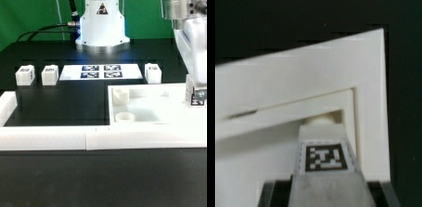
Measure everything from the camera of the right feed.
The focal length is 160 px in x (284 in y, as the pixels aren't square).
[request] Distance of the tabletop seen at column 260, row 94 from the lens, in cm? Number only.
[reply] 11.5
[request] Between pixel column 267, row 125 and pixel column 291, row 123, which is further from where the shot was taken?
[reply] pixel column 291, row 123
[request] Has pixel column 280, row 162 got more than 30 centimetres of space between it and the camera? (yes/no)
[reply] no
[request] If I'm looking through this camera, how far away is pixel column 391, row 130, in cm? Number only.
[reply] 14.7
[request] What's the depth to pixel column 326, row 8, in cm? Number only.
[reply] 13.7
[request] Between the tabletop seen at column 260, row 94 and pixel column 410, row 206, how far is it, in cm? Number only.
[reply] 14.4
